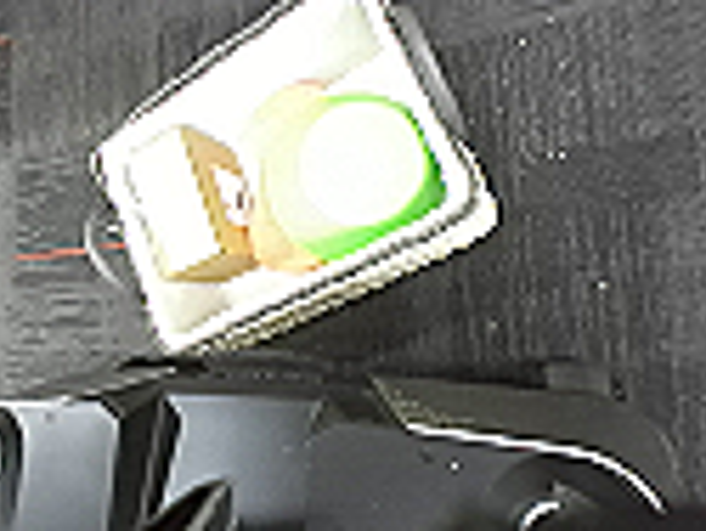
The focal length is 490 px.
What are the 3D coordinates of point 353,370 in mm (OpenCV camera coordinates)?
(-1, 135, 641)

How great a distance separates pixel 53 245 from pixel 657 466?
35.64 inches

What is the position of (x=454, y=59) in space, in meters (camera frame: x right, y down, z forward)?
(0.124, -0.255, 0.624)

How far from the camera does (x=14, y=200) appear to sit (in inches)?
34.75

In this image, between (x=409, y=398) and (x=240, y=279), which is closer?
(x=409, y=398)

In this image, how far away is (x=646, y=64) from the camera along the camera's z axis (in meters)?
0.554

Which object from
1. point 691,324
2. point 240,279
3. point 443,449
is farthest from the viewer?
point 240,279

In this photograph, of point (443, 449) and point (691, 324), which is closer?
point (443, 449)

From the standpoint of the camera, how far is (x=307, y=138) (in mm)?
516

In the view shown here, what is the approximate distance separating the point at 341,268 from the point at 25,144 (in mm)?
774

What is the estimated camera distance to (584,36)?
577mm

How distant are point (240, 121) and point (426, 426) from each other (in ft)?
1.524

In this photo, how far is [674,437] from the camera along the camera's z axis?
523mm

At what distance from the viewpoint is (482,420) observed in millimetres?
365

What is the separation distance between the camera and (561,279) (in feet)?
1.862

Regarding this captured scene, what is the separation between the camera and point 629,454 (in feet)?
1.118

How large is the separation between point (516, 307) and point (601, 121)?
0.733 feet

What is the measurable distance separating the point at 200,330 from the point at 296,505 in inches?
8.21

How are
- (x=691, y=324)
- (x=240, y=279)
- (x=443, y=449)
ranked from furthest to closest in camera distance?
(x=240, y=279)
(x=691, y=324)
(x=443, y=449)

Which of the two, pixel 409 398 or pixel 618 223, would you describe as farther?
pixel 618 223

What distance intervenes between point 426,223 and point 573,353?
9.64 inches

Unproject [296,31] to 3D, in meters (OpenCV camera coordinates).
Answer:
(-0.061, -0.253, 0.530)

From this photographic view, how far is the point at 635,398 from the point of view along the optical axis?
53.6 cm
